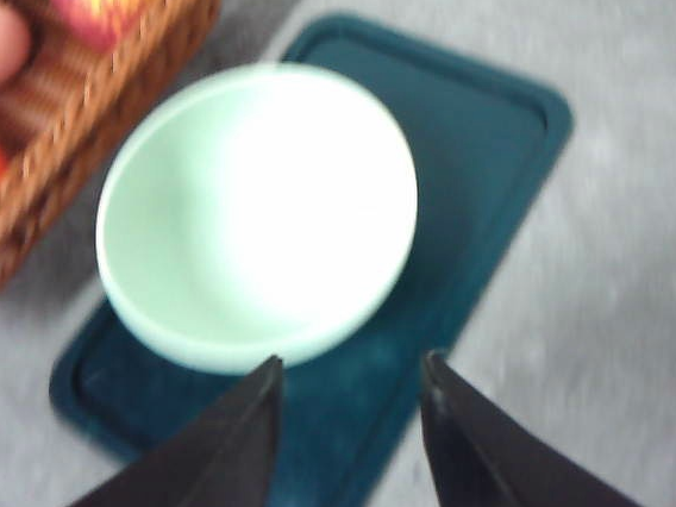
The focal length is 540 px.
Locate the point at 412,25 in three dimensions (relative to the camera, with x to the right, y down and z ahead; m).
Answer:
(0.043, -0.133, 0.311)

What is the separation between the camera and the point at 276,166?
26.0 cm

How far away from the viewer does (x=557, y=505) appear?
0.226 ft

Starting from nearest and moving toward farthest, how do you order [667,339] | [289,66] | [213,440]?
[213,440], [667,339], [289,66]

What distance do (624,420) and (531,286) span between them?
0.222 feet

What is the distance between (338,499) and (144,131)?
0.18 meters

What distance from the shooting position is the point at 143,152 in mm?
237

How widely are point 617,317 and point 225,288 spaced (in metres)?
0.18

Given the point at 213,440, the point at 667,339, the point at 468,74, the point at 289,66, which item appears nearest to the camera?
the point at 213,440

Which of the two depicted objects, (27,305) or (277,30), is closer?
(27,305)

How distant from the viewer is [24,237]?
0.28 m

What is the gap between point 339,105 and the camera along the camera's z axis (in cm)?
22.7

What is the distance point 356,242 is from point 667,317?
143 millimetres

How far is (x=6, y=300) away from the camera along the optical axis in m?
0.29

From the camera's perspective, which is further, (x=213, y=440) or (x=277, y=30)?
(x=277, y=30)

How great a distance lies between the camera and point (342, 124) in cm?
23.3

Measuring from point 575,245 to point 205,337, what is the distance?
6.87 inches

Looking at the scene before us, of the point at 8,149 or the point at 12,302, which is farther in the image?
the point at 8,149

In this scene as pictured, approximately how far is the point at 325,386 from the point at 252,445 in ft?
0.51

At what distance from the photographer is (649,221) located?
0.25 metres

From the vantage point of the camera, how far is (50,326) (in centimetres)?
28.5

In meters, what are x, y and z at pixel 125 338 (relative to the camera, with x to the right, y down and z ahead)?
(-0.106, 0.042, 0.273)

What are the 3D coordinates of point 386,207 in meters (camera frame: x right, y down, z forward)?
(0.021, -0.020, 0.229)
